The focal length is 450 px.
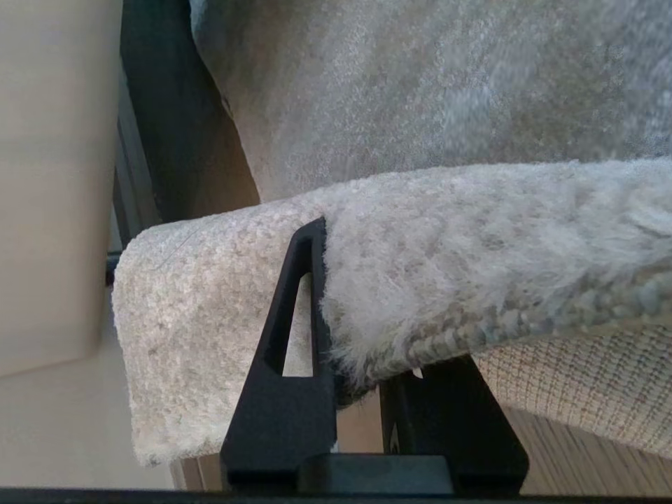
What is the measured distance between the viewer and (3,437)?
0.573 m

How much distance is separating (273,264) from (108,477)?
2.080 ft

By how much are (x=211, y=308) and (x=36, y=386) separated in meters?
0.624

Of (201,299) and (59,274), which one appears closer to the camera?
(201,299)

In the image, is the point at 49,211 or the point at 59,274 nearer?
the point at 49,211

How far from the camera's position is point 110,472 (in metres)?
0.611

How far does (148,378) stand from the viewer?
0.579ft

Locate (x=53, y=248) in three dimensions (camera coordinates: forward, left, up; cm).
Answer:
(35.5, 23.2, 0.2)

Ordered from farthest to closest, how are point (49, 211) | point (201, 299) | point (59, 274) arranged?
point (59, 274), point (49, 211), point (201, 299)

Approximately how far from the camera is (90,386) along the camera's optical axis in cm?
64.8

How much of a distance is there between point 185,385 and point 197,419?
0.044 feet

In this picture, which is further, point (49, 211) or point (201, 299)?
point (49, 211)

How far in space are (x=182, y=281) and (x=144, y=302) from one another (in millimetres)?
25

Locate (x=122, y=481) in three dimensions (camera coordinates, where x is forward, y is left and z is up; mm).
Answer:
(613, 301, -322)

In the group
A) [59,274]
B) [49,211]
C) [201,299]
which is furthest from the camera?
[59,274]

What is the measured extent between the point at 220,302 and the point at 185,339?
0.079 ft

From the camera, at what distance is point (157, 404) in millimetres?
175

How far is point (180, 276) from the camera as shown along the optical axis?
16.4 centimetres

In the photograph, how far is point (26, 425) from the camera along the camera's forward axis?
58.9cm

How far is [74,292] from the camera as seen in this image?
1.448 ft

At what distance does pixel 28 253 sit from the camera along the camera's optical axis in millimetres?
347

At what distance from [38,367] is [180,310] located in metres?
0.582

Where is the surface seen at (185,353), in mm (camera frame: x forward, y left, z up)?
(163, 56, -37)
